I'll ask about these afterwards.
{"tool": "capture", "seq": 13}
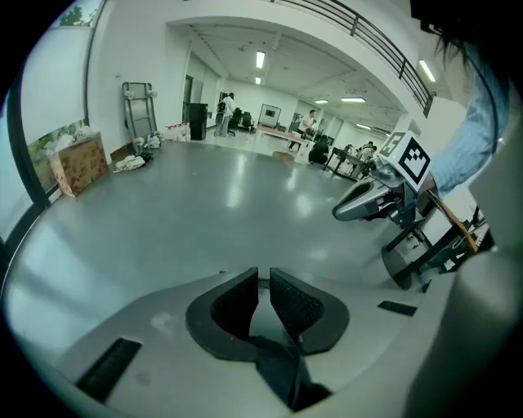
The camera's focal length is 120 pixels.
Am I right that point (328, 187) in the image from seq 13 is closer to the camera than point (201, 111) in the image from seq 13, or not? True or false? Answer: true
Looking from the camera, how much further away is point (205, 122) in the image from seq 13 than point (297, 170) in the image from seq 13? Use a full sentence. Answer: Point (205, 122) in the image from seq 13 sits deeper in the scene than point (297, 170) in the image from seq 13, by 0.92 m.
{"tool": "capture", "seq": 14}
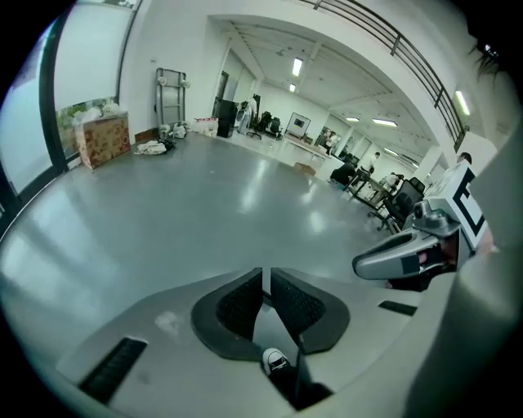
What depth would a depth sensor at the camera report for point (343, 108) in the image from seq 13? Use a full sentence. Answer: The estimated depth of point (343, 108) in the image from seq 13 from the camera is 4.32 m.
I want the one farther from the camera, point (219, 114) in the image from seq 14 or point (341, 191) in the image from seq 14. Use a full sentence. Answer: Of point (219, 114) in the image from seq 14 and point (341, 191) in the image from seq 14, the camera is farther from point (219, 114) in the image from seq 14.
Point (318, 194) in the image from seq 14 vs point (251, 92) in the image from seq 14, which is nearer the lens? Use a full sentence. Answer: Between point (318, 194) in the image from seq 14 and point (251, 92) in the image from seq 14, the one that comes first in depth is point (318, 194) in the image from seq 14.
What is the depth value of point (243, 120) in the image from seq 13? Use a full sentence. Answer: The distance from the camera to point (243, 120) in the image from seq 13 is 5.26 m.
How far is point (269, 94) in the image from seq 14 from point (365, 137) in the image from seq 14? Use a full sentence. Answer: The distance of point (269, 94) in the image from seq 14 from point (365, 137) in the image from seq 14 is about 5.76 m.
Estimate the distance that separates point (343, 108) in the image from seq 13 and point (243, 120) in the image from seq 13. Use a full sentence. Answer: The 3D distance between point (343, 108) in the image from seq 13 and point (243, 120) in the image from seq 13 comes to 4.89 m.
